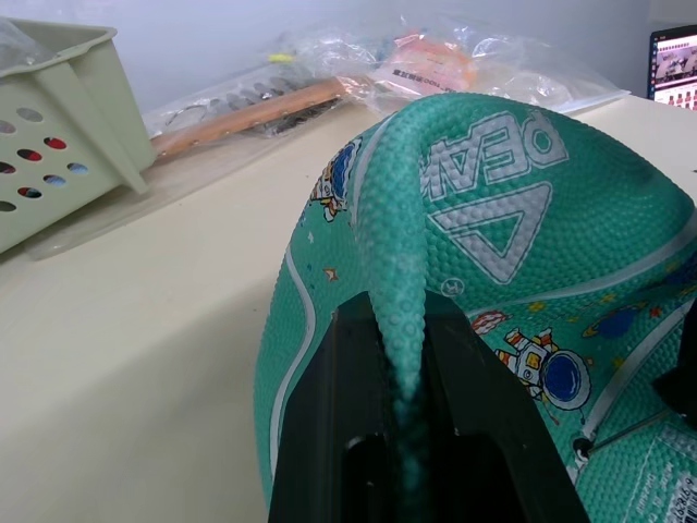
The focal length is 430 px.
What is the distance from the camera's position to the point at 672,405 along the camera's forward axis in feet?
0.44

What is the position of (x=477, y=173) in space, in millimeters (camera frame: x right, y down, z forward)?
(30, -21, 101)

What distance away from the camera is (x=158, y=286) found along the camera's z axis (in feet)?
0.91

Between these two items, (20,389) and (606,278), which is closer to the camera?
(606,278)

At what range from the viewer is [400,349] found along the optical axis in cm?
6.5

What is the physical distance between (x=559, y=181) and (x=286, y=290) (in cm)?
8.0

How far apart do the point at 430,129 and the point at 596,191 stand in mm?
58

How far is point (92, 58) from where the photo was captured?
0.27 metres

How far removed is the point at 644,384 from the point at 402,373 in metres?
0.12

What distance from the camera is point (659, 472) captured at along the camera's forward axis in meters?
0.13

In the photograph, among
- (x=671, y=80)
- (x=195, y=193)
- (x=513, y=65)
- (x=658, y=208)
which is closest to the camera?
(x=658, y=208)

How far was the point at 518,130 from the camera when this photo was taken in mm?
104

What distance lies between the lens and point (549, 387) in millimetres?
139

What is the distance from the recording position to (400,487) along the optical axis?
0.205 ft

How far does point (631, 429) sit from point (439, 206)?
105mm

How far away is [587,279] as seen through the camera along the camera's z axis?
12.6cm

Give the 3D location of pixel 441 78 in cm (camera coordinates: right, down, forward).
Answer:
(9.7, -18.9, 44.5)

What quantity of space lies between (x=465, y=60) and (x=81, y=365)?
453 mm

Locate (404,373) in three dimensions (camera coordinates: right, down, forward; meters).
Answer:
(0.009, 0.017, 0.065)

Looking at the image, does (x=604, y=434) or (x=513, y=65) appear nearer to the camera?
(x=604, y=434)

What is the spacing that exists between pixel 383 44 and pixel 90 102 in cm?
36.8

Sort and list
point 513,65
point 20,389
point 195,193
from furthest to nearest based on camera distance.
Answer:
point 513,65
point 195,193
point 20,389
